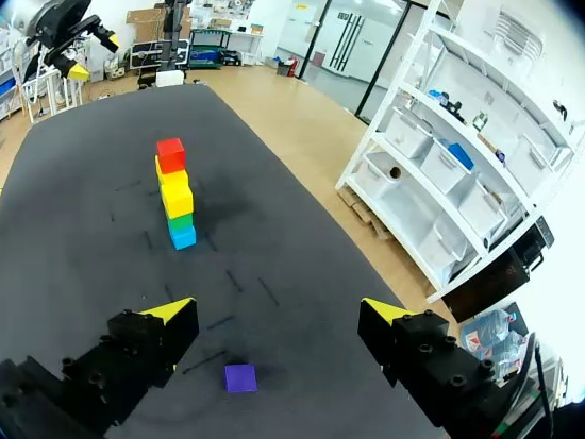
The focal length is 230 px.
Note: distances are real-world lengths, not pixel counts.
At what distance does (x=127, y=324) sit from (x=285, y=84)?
3.73m

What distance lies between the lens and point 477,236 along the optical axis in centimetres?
96.8

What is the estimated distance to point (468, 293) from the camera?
1.15 metres

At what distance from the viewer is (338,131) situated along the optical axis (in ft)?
8.09

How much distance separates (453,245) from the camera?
1179mm

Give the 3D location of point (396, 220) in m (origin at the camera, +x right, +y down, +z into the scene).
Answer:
(0.720, 0.005, 1.448)

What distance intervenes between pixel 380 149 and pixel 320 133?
0.88m

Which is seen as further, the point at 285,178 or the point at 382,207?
the point at 382,207

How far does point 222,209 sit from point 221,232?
44 mm

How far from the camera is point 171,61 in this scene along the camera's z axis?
71.14 inches

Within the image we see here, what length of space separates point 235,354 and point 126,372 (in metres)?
0.21

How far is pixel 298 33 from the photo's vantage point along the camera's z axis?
2940mm

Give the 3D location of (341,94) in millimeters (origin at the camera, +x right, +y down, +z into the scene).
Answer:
(785, -1974, 3083)

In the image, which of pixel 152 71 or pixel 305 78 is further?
pixel 305 78

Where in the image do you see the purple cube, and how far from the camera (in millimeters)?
(241, 377), 179 millimeters

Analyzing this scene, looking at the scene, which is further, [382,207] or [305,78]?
[305,78]

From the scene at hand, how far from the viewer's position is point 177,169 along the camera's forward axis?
23.9cm

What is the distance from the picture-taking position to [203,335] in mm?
220
